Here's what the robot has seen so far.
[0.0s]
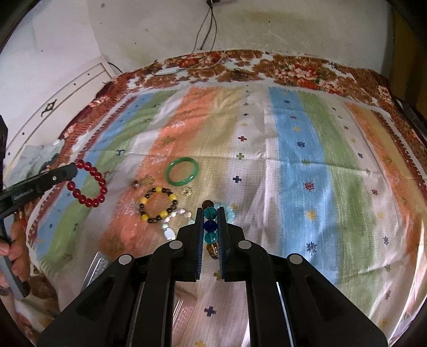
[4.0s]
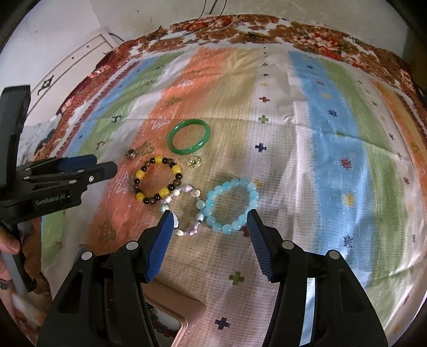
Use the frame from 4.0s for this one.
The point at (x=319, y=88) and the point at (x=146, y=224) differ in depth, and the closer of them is the point at (x=146, y=224).
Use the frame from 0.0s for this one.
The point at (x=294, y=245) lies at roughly 21.5 centimetres from the camera.
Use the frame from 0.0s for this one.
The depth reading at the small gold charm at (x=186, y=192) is 30.7 centimetres.
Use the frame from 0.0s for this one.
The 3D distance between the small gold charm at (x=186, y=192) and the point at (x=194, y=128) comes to 20.2 centimetres.
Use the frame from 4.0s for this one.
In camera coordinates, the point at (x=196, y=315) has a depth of 11.0 centimetres.
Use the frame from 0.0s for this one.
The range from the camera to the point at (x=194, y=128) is 43.3 centimetres.
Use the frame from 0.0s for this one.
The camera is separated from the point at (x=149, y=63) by 90.6 centimetres.
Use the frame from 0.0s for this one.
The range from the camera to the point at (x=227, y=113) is 46.1 centimetres.
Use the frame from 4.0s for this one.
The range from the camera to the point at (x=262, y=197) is 19.5 centimetres.
